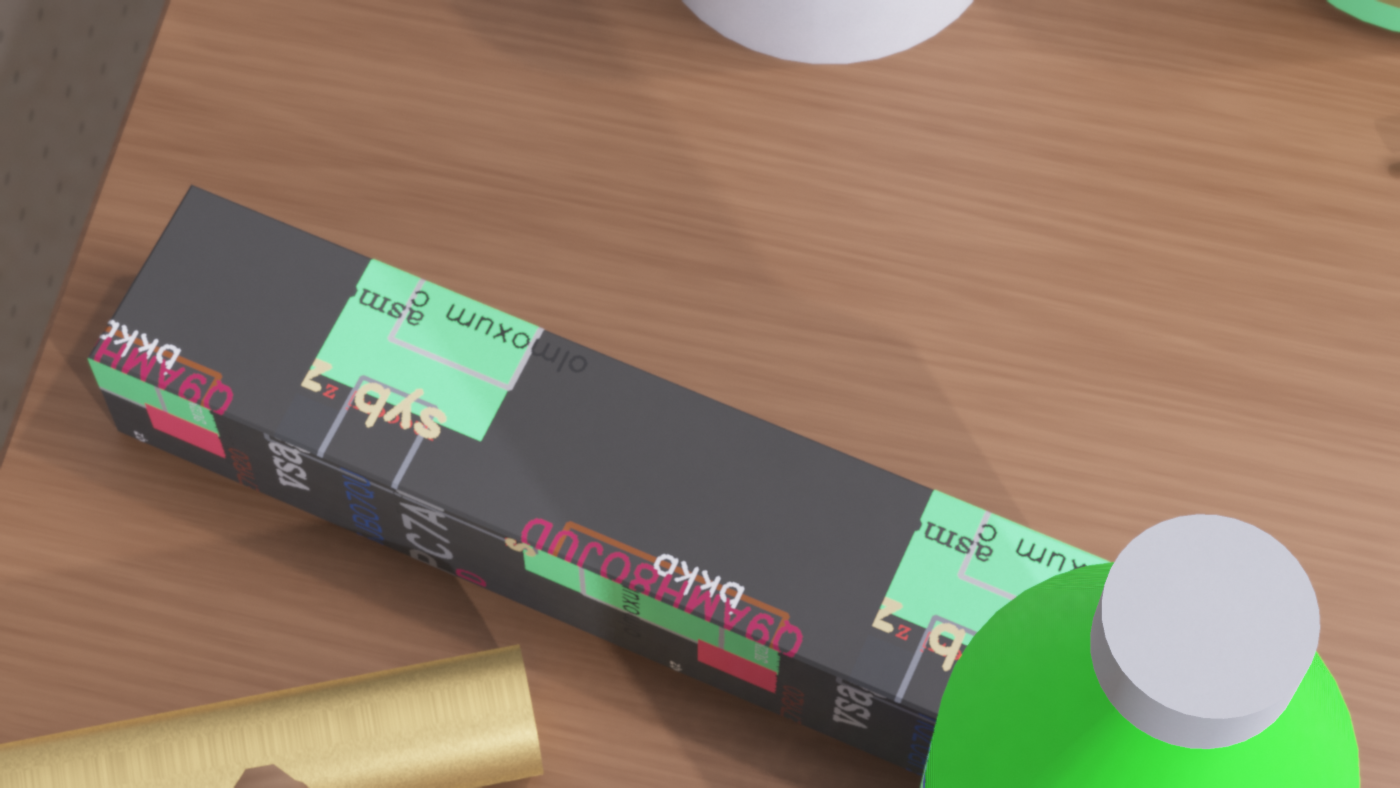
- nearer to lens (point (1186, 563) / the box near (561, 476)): Point (1186, 563).
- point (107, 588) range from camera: 25.0 inches.
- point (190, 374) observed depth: 24.2 inches.
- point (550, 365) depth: 24.2 inches.
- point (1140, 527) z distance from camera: 25.3 inches.
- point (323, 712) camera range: 23.5 inches.
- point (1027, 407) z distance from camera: 25.8 inches.
